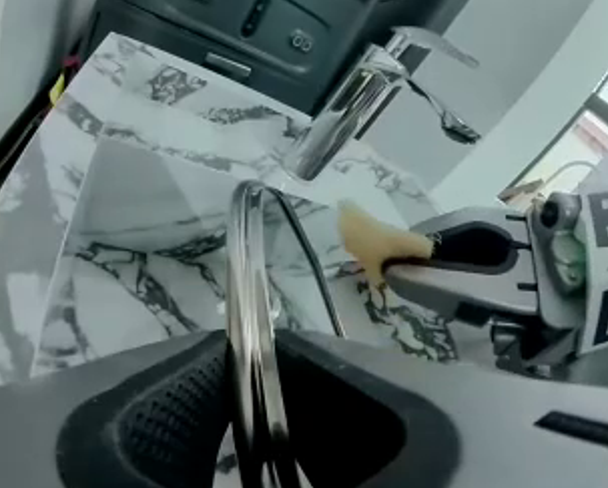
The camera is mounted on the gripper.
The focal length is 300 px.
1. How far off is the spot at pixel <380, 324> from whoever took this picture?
45.7 cm
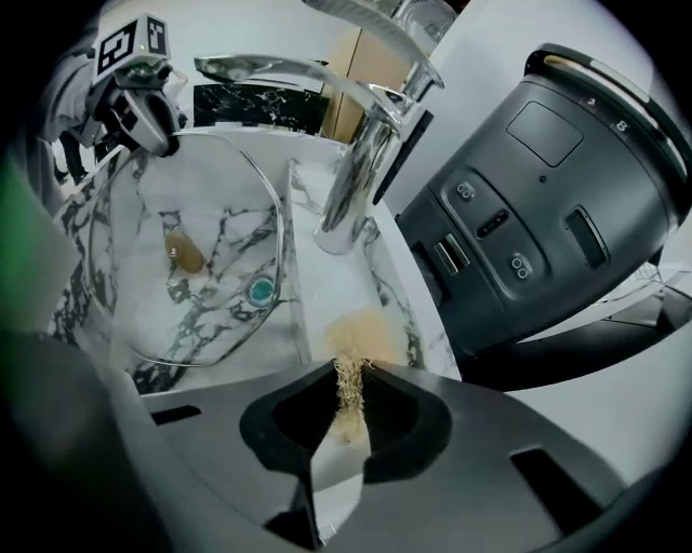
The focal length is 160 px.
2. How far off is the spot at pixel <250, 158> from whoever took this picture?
22.5 cm
